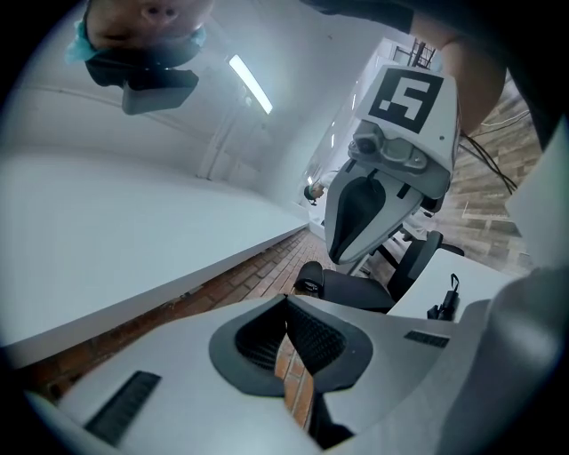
Seen from the camera, the office chair near [374, 287] lies at a depth of 76.6 cm.
Comparing the spot at [369, 270] and the spot at [253, 170], the smaller distance from the camera belongs to the spot at [369, 270].
The spot at [298, 347] is at a depth of 8.6 cm.
Of the spot at [355, 279] and the spot at [182, 183], the one sitting further away is the spot at [182, 183].
Between the spot at [231, 315] and the spot at [167, 226], the nearer to the camera turns out to be the spot at [231, 315].
